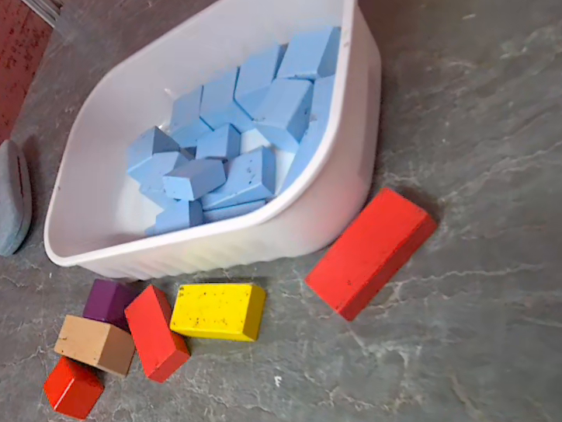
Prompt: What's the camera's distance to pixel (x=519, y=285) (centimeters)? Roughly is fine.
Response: 25 cm

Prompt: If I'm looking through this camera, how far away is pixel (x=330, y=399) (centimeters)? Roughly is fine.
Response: 27 cm

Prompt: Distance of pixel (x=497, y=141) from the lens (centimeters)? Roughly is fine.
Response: 29 cm

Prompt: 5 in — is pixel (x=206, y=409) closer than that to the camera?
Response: no

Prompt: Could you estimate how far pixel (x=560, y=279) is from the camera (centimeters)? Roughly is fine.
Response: 25 cm

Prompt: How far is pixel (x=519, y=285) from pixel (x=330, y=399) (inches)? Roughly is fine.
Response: 4 in

